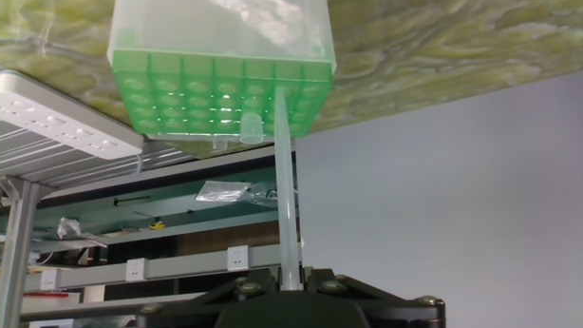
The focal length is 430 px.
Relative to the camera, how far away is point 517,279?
64.1 cm

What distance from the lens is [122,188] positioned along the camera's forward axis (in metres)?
1.292

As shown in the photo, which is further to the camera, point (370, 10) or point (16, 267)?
point (16, 267)

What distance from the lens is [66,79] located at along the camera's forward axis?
0.482 m

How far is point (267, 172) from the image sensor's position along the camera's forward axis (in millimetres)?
1159

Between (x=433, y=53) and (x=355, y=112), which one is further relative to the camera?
(x=355, y=112)

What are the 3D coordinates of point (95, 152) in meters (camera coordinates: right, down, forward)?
(-0.278, -0.016, 0.616)

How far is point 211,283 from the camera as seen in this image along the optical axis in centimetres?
192.6

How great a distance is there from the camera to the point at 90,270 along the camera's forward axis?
6.732ft

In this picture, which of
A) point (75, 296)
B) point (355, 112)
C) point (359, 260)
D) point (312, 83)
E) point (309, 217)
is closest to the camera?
point (312, 83)

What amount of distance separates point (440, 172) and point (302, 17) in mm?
536

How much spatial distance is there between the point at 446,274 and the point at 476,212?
0.109 m

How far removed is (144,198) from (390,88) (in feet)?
3.247

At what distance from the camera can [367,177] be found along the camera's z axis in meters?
0.766

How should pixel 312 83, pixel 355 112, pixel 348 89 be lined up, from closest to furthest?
pixel 312 83 < pixel 348 89 < pixel 355 112

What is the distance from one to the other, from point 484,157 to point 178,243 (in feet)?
6.452

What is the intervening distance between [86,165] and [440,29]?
60.5 centimetres

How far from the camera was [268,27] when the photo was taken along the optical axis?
0.819 feet

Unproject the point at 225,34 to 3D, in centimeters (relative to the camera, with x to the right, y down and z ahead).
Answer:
(-3.7, -7.3, 24.2)

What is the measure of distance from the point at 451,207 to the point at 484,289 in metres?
0.132

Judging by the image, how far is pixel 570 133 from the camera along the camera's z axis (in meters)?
0.663

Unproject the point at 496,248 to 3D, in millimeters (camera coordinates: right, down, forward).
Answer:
(316, 130, 662)

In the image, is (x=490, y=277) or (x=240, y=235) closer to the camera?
(x=490, y=277)
